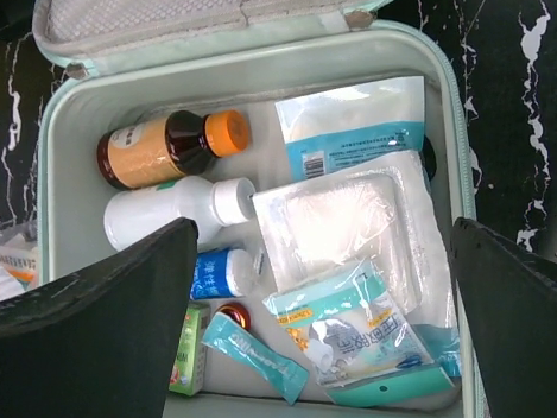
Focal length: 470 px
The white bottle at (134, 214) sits 30.5 centimetres from the camera.
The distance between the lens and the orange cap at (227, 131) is 29.4 centimetres.
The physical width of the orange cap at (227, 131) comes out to 3.0 centimetres.
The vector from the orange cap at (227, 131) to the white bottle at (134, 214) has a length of 8.4 centimetres.
